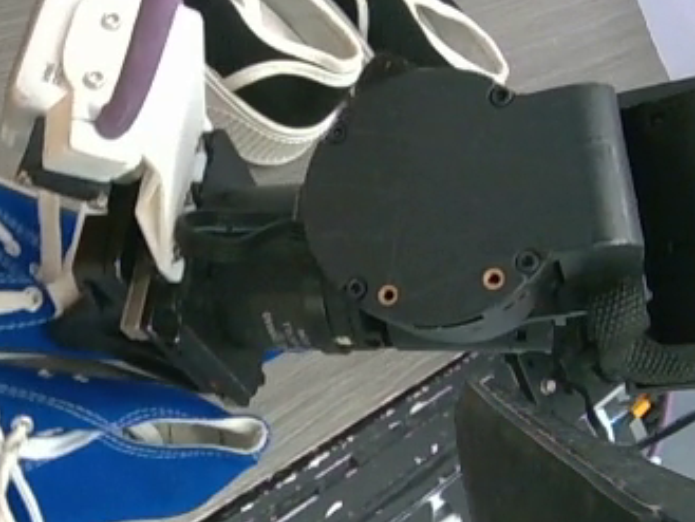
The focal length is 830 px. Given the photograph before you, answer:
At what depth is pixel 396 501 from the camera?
512mm

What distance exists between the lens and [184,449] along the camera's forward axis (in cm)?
37.6

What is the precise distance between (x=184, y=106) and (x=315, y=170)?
5.6 centimetres

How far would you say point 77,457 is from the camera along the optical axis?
0.35 metres

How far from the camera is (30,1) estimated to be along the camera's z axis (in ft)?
1.42

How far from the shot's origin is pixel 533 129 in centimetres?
17.8

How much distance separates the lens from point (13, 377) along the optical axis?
33.6cm

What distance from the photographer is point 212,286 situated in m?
0.26

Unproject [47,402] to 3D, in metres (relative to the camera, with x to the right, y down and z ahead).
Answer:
(-0.128, 0.061, 0.339)

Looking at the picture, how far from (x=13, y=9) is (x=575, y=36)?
48.3 centimetres

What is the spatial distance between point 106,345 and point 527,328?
0.18 m

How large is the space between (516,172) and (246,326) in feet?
0.39

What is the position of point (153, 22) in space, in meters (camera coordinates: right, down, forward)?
(-0.044, -0.054, 0.185)

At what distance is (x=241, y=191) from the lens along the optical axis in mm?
273

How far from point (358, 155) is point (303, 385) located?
321mm

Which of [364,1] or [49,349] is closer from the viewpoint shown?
[49,349]

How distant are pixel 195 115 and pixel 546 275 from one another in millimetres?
115

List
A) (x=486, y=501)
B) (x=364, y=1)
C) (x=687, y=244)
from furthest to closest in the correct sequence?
(x=364, y=1), (x=687, y=244), (x=486, y=501)

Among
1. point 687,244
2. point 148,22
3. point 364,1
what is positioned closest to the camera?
point 148,22

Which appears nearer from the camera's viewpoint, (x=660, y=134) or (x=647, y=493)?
(x=647, y=493)

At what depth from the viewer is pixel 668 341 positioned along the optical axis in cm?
23.0

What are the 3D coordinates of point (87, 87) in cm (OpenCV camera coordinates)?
(-6.4, -4.3, 19.8)

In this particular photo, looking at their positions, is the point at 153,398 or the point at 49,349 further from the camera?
the point at 153,398
